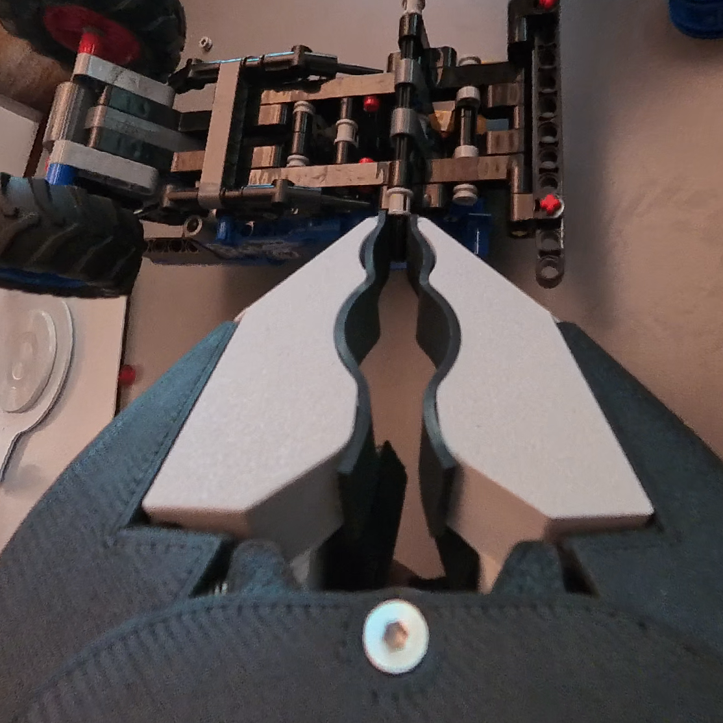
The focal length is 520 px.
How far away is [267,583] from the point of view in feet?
0.204

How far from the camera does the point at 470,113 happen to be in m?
0.147

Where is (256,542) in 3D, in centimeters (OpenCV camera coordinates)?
(-1.2, 2.0, 6.6)

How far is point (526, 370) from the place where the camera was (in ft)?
0.274

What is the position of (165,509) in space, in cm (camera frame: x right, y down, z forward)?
(-2.4, 1.7, 7.0)

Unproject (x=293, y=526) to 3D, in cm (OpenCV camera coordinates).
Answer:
(-0.8, 2.0, 7.3)

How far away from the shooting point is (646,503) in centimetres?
6.6

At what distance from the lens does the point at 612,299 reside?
15.9cm

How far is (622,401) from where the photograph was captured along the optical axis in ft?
0.255

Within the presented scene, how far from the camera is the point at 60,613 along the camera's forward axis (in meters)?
0.062

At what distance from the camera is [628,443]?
7.3 cm

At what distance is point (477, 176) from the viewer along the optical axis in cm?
14.4
